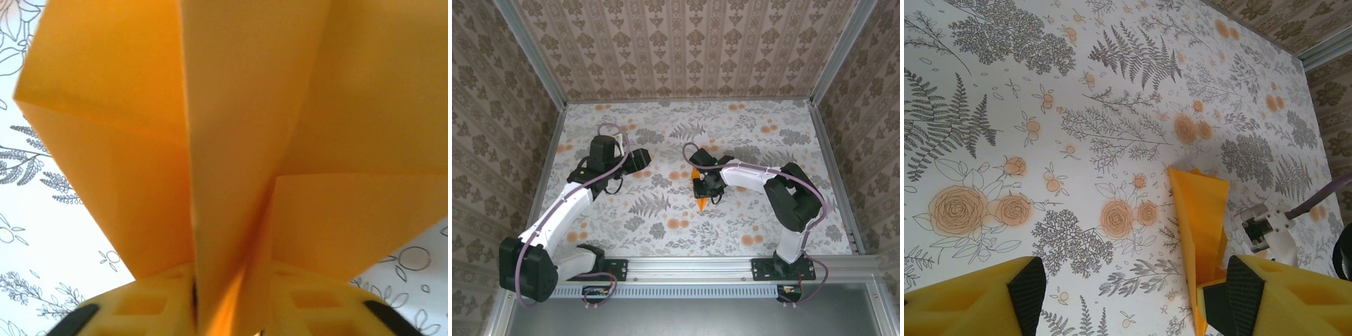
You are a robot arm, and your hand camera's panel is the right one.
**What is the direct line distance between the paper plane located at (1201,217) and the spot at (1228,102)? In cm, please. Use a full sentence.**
From the paper plane located at (1201,217) to the spot at (1228,102) it is 24.4 cm.

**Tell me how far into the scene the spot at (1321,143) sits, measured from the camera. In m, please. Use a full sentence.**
Measured from the camera, the spot at (1321,143) is 0.660 m away.

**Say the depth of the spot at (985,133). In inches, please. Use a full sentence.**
Measured from the camera, the spot at (985,133) is 9.5 in away.

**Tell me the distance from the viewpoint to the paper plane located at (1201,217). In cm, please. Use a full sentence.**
The distance between the lens and the paper plane located at (1201,217) is 32.6 cm.

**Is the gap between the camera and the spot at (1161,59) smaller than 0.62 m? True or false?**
true

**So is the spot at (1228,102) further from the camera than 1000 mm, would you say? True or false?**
false

